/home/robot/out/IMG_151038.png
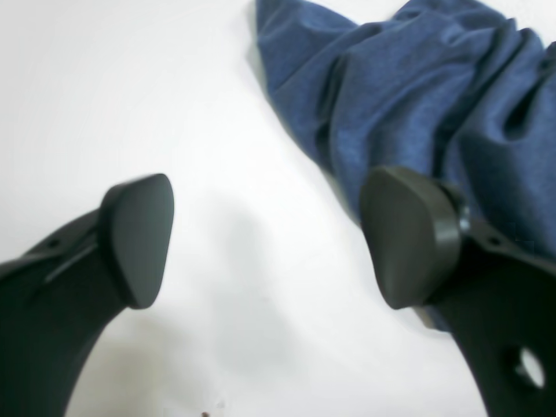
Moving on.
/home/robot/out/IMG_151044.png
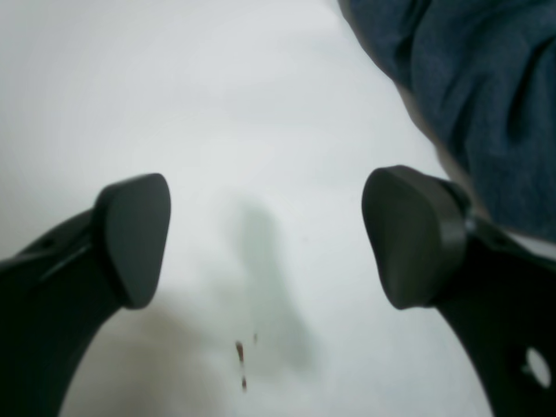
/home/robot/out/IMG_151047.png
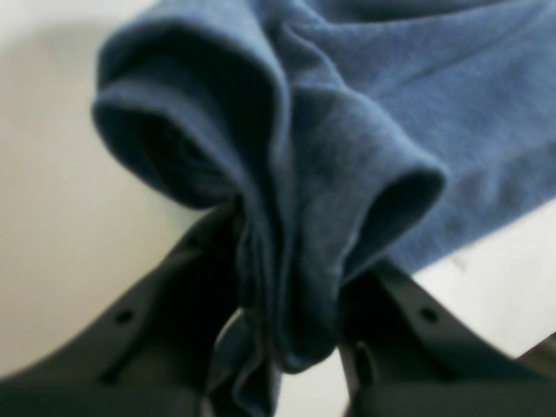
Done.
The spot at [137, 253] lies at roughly 5 inches from the camera.
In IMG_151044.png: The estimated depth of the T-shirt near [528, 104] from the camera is 7 inches.
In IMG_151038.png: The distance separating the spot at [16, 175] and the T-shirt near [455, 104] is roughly 14 inches.
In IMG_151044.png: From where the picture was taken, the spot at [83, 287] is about 3 inches away.
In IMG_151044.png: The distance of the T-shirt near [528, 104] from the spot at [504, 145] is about 1 inch.
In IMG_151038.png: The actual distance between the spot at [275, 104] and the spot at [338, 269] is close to 6 inches.
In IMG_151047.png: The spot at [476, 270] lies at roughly 8 inches from the camera.
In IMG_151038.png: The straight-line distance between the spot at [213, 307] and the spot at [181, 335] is 1 inch.
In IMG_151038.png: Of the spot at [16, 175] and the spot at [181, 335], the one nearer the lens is the spot at [181, 335].
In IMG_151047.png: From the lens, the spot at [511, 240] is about 8 inches away.
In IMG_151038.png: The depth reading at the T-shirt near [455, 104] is 8 inches.
